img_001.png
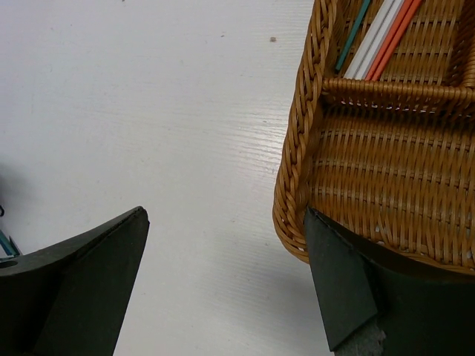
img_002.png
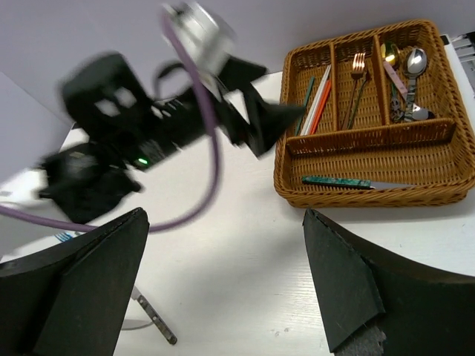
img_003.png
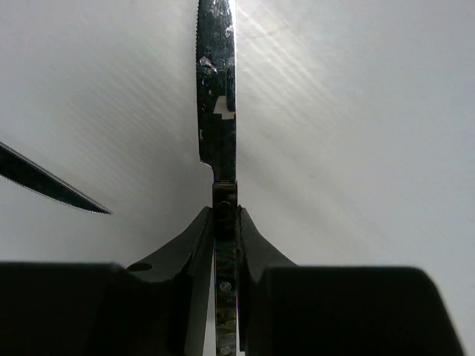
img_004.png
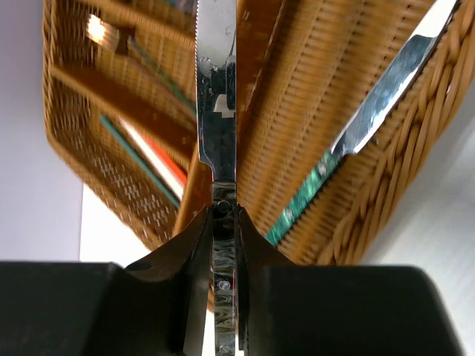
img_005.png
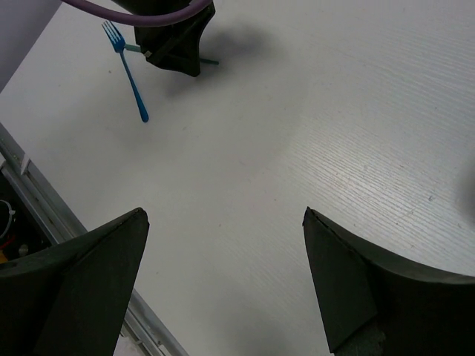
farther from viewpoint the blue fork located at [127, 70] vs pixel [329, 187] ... The blue fork located at [127, 70]
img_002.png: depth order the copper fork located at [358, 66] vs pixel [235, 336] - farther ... The copper fork located at [358, 66]
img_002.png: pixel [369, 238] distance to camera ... 17.6 inches
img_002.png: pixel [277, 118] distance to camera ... 12.6 inches
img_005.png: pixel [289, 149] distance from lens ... 13.2 inches
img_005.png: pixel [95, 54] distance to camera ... 20.1 inches
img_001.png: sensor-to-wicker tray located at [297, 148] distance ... 8.2 inches
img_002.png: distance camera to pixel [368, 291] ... 3.1 inches
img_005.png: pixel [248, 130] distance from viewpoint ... 14.1 inches
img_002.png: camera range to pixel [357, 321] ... 3.3 inches
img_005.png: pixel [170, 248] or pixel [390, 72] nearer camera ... Pixel [390, 72]
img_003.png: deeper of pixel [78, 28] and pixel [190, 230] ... Pixel [78, 28]
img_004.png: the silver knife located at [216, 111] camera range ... 4.7 inches
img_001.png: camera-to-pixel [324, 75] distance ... 8.3 inches
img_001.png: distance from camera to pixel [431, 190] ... 8.7 inches
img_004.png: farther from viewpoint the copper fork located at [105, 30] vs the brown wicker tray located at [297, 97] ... The copper fork
